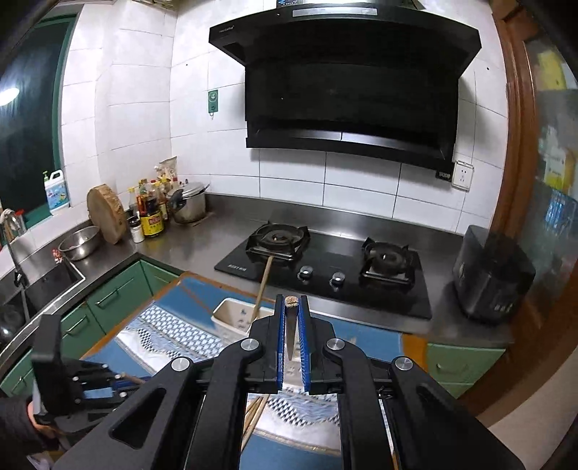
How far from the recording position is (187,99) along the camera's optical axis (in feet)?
3.28

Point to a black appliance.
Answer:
[494, 278]

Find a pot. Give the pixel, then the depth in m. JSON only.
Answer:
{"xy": [189, 207], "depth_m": 1.077}

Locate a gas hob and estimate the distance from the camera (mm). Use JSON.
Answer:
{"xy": [325, 272], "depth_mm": 768}

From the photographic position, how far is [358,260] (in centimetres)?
83.4

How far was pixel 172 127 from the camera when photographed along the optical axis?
3.675 ft

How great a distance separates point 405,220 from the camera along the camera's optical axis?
0.89 m

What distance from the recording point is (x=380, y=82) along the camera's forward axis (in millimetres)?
604

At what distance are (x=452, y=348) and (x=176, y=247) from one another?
111.2 cm

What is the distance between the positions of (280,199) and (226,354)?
1.06 metres

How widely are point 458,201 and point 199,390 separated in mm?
1076

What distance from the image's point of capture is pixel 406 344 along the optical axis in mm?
458

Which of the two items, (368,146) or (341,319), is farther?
(368,146)

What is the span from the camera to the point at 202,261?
2.674 ft

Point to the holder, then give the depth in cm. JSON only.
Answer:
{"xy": [234, 318], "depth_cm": 41.4}

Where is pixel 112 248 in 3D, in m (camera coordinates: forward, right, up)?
(0.877, -0.893, -0.012)

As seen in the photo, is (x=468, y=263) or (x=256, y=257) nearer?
(x=468, y=263)

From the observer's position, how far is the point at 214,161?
1.12 m

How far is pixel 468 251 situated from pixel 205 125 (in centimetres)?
134.4

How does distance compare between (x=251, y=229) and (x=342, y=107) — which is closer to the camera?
(x=342, y=107)

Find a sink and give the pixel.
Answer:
[44, 281]

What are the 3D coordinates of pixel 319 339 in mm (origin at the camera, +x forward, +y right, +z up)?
(86, 13, -38)
